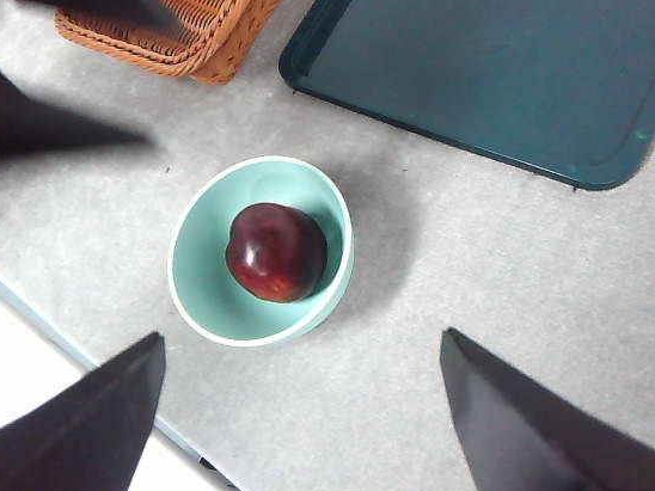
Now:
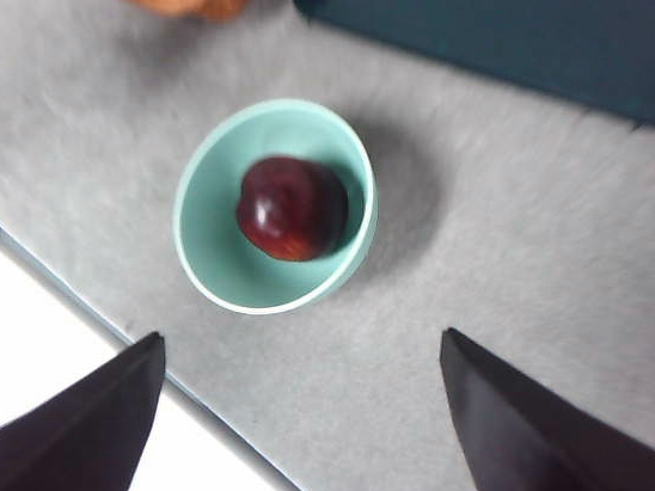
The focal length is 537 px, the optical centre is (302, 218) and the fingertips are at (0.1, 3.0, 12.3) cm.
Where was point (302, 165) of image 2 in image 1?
[288, 212]
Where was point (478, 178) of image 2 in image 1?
[442, 229]
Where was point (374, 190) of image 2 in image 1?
[352, 236]
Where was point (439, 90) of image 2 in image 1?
[407, 153]
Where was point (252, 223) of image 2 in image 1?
[241, 264]
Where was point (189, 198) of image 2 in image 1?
[181, 242]
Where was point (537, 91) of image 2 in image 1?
[491, 157]
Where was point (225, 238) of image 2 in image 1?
[214, 279]
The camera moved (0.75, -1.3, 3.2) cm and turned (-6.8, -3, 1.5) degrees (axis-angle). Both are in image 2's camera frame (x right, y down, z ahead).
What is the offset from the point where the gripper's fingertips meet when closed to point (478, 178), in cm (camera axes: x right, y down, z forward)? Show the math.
Match in image 1: (442, 229)
Lens distortion: small
Without the rotation = (442, 229) rotated by (6.8, 3, -1.5) degrees = (473, 161)
Shift in y = 161 - 178 = -17 px
Pixels from centre = 161 - 218 = -57 px
Depth = (focal length * move down - pixels from centre * move ahead) / shift = (537 * (-1.3) - (-57) * 3.2) / (-17) = (-698.1 - (-182.4)) / (-17) = -515.7 / (-17) = 30.3 cm
Right of the camera = (x - centre x) * depth / focal length = (478 - 302) * 30.3 / 537 = 9.9 cm
Down from the camera = (y - centre y) * depth / focal length = (178 - 218) * 30.3 / 537 = -2.3 cm
From the fingertips = (right, down, depth) - fingertips = (9.9, -2.3, 30.3) - (0.1, 3.0, 12.3) = (9.8, -5.3, 18.0) cm
If I closed now, would that point be between the fingertips? no
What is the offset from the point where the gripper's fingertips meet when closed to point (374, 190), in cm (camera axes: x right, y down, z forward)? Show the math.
Match in image 1: (352, 236)
Lens distortion: small
Without the rotation = (352, 236) rotated by (6.8, 3, -1.5) degrees = (380, 170)
Shift in y = 170 - 190 = -20 px
Pixels from centre = 170 - 218 = -48 px
Depth = (focal length * move down - pixels from centre * move ahead) / shift = (537 * (-1.3) - (-48) * 3.2) / (-20) = (-698.1 - (-153.6)) / (-20) = -544.5 / (-20) = 27.2 cm
Right of the camera = (x - centre x) * depth / focal length = (374 - 302) * 27.2 / 537 = 3.6 cm
Down from the camera = (y - centre y) * depth / focal length = (190 - 218) * 27.2 / 537 = -1.4 cm
From the fingertips = (right, down, depth) - fingertips = (3.6, -1.4, 27.2) - (0.1, 3.0, 12.3) = (3.5, -4.4, 14.9) cm
If I closed now, would that point be between the fingertips? no
